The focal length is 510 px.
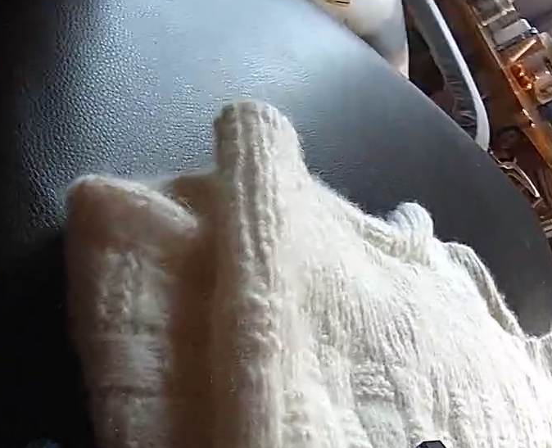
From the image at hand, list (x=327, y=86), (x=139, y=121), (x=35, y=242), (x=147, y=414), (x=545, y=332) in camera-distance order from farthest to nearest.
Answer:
(x=545, y=332) > (x=327, y=86) > (x=139, y=121) > (x=35, y=242) > (x=147, y=414)

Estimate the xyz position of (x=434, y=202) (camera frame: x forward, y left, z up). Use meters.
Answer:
(0.394, -0.128, 0.020)

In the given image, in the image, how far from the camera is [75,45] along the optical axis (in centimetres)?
18.1

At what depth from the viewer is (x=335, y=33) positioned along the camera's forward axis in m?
0.38

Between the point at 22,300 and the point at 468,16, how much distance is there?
4.551ft

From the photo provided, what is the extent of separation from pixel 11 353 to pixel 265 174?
0.09 meters

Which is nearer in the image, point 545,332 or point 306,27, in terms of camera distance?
point 306,27

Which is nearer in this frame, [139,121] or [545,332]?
[139,121]

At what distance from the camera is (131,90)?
194 mm

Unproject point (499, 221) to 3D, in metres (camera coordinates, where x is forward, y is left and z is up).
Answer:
(0.550, -0.260, 0.010)

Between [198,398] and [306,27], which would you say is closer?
[198,398]

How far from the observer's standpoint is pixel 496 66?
116.6 cm

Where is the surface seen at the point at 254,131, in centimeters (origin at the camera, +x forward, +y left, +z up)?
(15.0, 0.6, 2.8)

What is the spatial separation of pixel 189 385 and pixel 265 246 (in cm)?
4.0

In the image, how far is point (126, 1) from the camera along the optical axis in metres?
0.21

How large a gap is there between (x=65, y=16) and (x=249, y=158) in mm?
110

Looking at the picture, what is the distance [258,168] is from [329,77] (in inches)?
8.52

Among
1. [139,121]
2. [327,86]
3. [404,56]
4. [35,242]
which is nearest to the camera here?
[35,242]

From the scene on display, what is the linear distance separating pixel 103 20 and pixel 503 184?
591 mm

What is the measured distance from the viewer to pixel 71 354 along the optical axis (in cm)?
13.4

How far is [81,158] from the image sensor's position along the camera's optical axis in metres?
0.16

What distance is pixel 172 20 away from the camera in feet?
0.76

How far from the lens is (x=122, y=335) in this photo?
0.11 metres
